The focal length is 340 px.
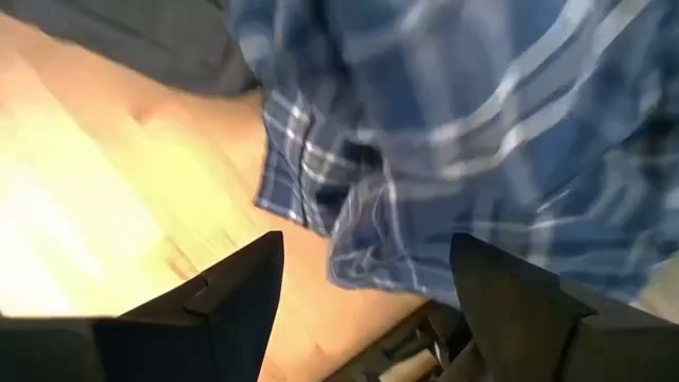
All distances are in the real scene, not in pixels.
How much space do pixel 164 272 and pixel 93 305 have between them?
0.281 ft

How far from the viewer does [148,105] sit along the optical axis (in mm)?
334

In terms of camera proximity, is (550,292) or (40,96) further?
(40,96)

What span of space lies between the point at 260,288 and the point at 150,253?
32.0 centimetres

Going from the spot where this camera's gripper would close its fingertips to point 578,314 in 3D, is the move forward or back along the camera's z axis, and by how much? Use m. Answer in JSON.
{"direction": "back", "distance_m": 0.051}

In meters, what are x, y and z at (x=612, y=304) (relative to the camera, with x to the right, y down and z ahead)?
(0.050, 0.021, 0.062)

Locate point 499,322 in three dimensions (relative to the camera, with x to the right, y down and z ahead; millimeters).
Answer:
(38, 31, 80)

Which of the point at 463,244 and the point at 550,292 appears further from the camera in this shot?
the point at 463,244

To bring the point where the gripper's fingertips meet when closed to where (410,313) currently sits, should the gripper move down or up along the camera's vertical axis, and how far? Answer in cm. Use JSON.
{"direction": "down", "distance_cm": 10.4}

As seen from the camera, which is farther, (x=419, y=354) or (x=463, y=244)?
(x=419, y=354)

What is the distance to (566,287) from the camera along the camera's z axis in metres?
0.068

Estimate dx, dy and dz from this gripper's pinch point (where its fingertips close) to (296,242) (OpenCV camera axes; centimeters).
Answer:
(-5.3, 3.3, 22.9)

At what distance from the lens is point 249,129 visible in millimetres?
332

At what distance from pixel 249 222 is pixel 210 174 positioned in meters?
0.061

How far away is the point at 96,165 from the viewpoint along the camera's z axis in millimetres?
340

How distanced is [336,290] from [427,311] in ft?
0.291

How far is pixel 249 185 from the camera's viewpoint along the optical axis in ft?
1.101

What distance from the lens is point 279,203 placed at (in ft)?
1.065

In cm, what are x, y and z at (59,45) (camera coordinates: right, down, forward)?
(-27.7, -14.3, 33.4)

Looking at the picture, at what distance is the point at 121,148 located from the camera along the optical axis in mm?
338

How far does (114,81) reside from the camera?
1.095 feet

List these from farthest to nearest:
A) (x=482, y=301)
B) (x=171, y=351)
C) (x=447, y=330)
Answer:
(x=447, y=330)
(x=482, y=301)
(x=171, y=351)

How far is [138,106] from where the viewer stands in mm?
335

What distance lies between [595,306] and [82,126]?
1.377 feet

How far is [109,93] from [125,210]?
0.117m

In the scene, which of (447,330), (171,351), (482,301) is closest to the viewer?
(171,351)

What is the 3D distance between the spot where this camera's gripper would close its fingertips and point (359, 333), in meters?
0.265
